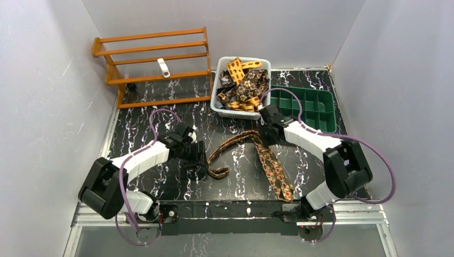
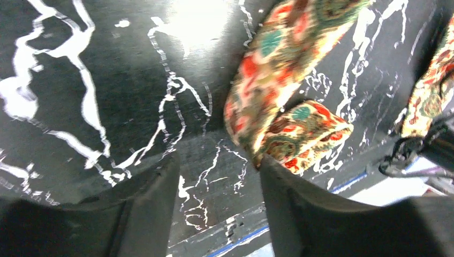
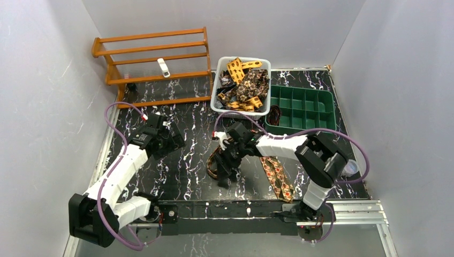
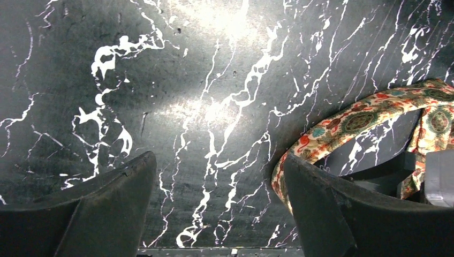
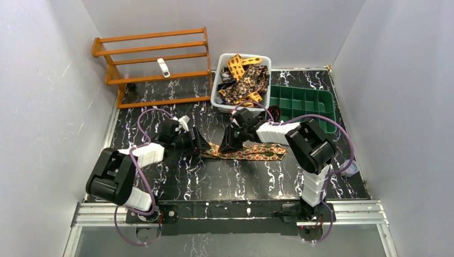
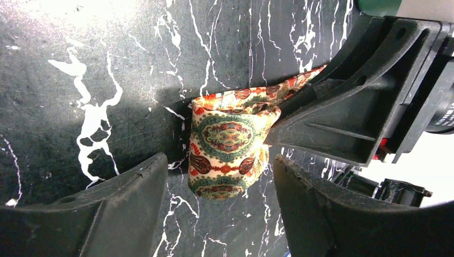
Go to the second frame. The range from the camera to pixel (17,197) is 5 in.
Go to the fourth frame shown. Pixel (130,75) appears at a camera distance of 8 in.
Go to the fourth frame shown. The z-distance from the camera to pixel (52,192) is 9 in.
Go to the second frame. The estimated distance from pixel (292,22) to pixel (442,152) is 17 in.
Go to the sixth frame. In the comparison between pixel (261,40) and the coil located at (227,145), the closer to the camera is the coil located at (227,145).
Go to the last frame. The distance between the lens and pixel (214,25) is 6 in.
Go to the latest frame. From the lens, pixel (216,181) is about 6 in away.
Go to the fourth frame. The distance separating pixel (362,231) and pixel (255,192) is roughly 9 in.
